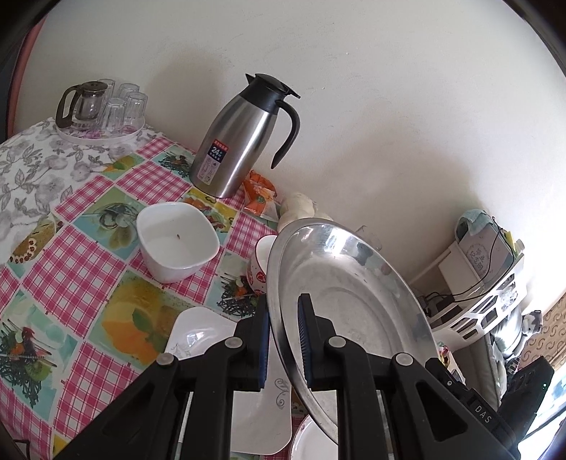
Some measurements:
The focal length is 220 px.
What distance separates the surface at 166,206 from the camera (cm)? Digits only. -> 28.7
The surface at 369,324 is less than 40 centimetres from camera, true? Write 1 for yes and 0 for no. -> 1
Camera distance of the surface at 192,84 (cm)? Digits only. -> 46.6
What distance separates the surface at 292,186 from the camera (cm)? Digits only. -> 62.9
